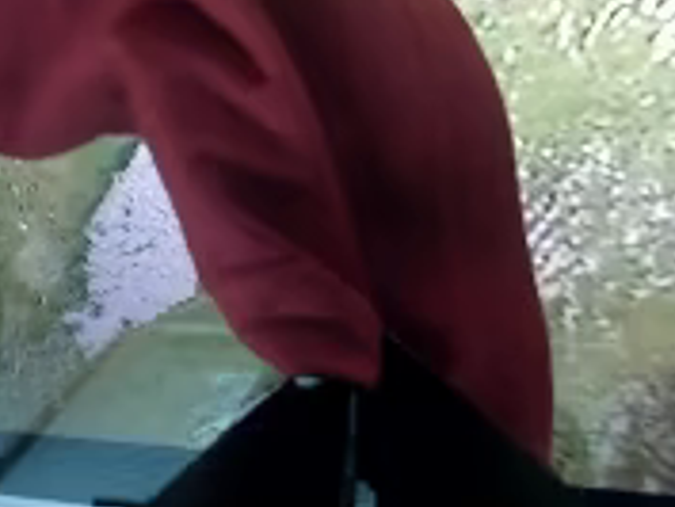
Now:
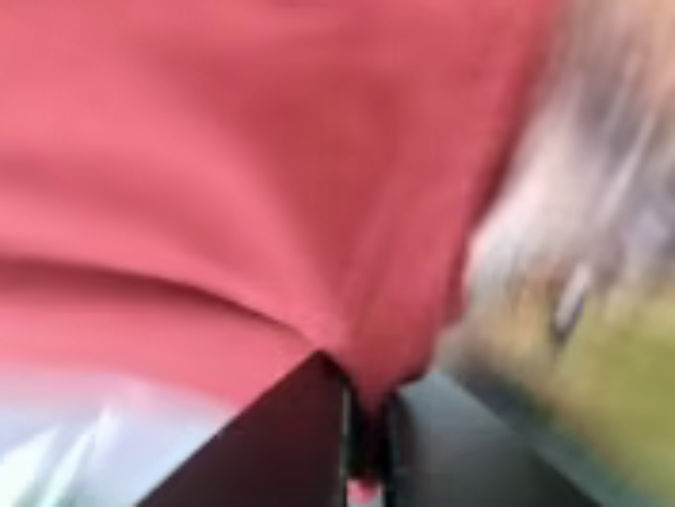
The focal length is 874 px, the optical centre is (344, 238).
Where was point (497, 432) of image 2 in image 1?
on the gripper
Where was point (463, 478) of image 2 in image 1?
on the gripper
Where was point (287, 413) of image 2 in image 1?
on the gripper
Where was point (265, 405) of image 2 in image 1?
on the gripper
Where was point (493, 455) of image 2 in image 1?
on the gripper
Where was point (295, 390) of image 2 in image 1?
on the gripper
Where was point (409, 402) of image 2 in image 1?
on the gripper
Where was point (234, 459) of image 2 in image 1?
on the gripper
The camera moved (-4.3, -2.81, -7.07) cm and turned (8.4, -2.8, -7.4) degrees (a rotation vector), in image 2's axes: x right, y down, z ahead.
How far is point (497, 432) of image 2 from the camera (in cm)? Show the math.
Match in image 1: it moves with the camera, so can't triangulate
Estimated depth ≈ 11.8 cm
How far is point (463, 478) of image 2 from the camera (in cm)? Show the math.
Match in image 1: it moves with the camera, so can't triangulate
Estimated depth ≈ 10.6 cm
